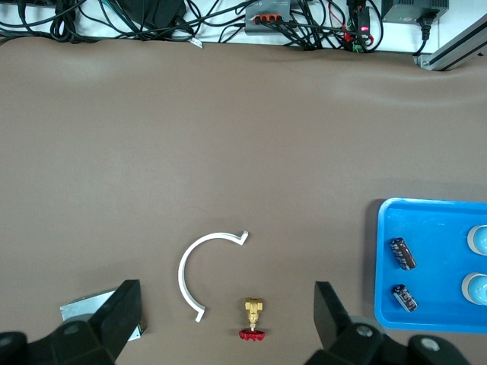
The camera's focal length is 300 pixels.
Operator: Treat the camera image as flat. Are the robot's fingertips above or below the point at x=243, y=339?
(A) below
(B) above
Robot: (B) above
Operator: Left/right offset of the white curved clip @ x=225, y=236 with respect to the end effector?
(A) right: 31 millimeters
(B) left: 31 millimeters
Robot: (B) left: 31 millimeters
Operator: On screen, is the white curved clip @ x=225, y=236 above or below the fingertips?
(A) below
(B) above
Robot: (B) above
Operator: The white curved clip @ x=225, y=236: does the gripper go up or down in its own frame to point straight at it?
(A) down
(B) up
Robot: (A) down
